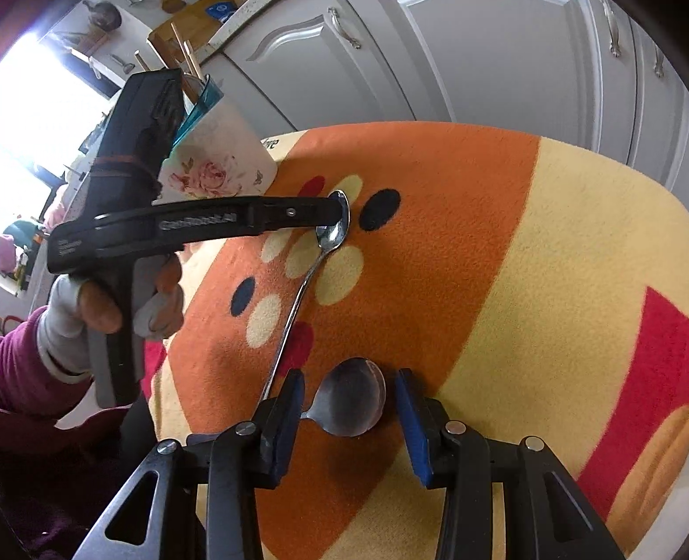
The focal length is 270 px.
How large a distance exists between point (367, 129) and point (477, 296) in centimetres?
19.8

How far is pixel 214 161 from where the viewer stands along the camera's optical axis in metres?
0.218

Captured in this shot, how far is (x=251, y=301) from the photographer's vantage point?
20.2cm

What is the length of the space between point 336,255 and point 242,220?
79 mm

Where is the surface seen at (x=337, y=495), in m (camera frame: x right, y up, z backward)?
(-0.003, -0.107, -0.105)

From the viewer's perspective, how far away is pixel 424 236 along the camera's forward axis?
15.1 centimetres

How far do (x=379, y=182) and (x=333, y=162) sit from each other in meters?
0.069

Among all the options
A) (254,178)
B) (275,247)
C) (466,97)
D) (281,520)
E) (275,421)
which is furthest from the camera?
(466,97)

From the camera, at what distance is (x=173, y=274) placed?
0.145 metres

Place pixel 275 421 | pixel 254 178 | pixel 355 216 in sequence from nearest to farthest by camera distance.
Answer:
pixel 275 421 → pixel 355 216 → pixel 254 178

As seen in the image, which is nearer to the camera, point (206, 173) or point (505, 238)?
point (505, 238)

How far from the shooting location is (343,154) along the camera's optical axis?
0.768ft

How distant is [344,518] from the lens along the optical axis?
0.096 metres

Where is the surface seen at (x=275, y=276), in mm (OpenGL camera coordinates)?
(-53, 3, -201)

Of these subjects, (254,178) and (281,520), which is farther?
(254,178)

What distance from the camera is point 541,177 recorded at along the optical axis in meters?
0.126

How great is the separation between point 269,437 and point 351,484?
0.067 metres

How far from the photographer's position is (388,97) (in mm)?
484

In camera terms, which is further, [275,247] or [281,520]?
[275,247]

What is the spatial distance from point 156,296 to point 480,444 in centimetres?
17.6

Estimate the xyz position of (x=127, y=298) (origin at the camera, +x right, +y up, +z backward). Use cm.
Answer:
(-12.6, -0.7, -12.0)

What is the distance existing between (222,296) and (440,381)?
0.643 ft

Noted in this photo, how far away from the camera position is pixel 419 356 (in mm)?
122
